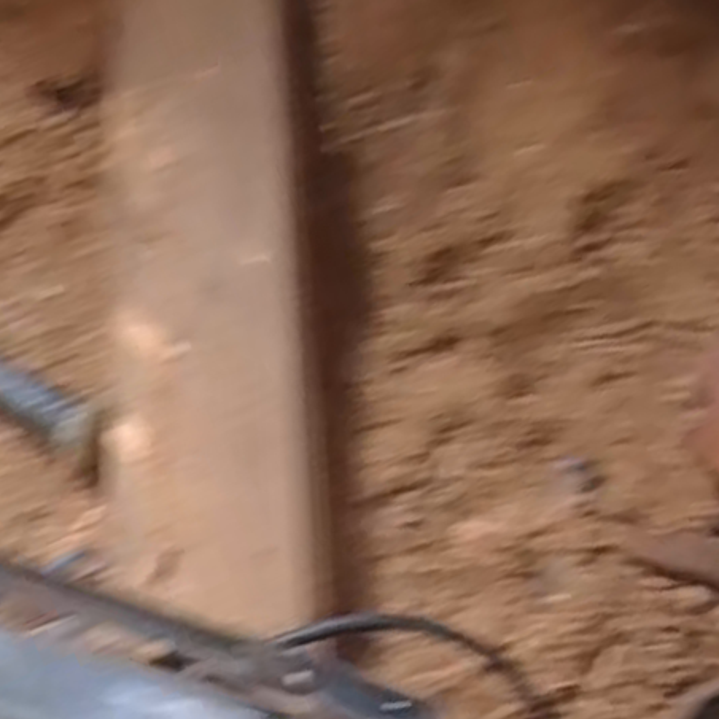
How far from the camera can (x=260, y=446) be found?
25.16 inches

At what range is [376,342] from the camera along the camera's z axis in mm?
724

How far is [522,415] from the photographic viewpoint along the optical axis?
2.295ft

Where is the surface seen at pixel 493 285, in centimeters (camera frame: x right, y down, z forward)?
(8.5, -4.7, 73.5)

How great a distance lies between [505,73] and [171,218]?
247 millimetres

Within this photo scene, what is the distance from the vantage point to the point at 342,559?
2.136 ft

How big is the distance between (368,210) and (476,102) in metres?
0.107

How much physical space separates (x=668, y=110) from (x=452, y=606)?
0.340 metres

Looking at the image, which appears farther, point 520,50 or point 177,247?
point 520,50

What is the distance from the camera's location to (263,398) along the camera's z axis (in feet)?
2.115

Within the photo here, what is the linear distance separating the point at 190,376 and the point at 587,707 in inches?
11.33

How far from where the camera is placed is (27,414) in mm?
658

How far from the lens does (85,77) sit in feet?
2.522

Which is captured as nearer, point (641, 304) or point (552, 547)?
point (552, 547)

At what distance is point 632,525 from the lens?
0.671 metres

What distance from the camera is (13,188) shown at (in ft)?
2.422

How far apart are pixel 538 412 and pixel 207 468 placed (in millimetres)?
204

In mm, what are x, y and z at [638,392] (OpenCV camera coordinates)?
(172, 20, 716)

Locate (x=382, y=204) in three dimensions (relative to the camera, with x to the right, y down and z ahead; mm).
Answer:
(15, -101, 754)

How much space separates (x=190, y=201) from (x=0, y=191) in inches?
5.43
